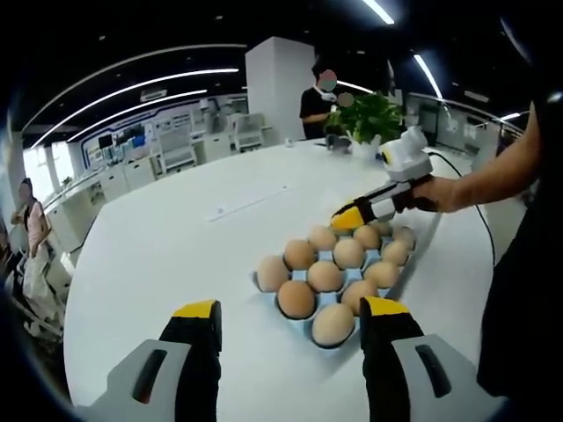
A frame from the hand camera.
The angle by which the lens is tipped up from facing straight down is 60 degrees.
